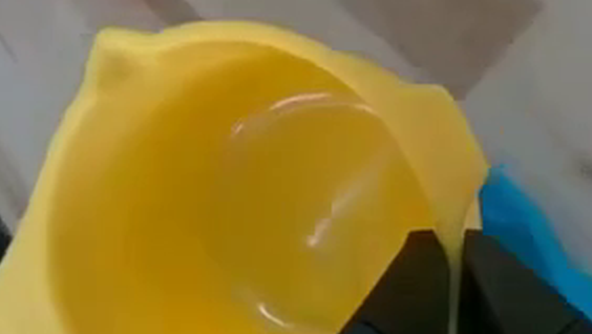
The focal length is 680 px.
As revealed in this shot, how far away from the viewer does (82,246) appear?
14.2 cm

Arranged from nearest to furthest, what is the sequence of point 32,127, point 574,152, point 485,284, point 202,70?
point 485,284
point 202,70
point 574,152
point 32,127

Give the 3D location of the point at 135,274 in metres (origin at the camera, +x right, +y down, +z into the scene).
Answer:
(-0.033, 0.023, 0.149)

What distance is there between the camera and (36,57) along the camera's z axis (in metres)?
0.35

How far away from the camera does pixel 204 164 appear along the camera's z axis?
0.15 metres

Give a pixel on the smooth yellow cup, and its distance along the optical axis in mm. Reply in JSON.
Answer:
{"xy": [219, 238], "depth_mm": 158}

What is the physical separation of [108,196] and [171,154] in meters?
0.01

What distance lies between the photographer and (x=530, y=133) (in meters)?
0.22

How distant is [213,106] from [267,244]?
33 mm

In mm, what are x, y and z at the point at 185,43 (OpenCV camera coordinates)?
(-21, -24, 132)

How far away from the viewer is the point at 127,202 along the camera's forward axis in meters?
0.15

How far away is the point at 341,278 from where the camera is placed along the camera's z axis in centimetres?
14.8

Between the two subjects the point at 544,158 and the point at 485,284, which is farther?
the point at 544,158

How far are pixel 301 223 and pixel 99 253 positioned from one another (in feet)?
0.14

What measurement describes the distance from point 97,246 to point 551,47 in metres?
0.16

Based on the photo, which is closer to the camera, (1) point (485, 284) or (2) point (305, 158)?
(1) point (485, 284)

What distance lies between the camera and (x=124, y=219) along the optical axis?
0.487ft

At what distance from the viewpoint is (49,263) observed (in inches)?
5.42
